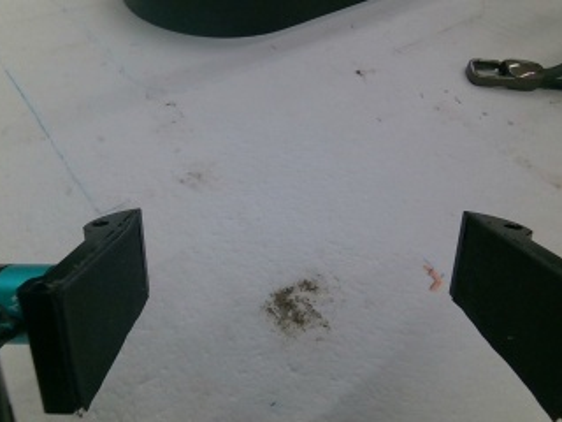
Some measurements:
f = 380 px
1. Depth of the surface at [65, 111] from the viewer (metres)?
0.192m.
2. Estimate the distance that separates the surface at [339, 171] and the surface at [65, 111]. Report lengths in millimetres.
Close to 144mm.
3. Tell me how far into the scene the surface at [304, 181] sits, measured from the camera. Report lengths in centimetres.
Somewhere near 17.7cm.
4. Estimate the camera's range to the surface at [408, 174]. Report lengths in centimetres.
Estimated at 18.6cm.
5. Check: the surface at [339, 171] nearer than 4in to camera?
No
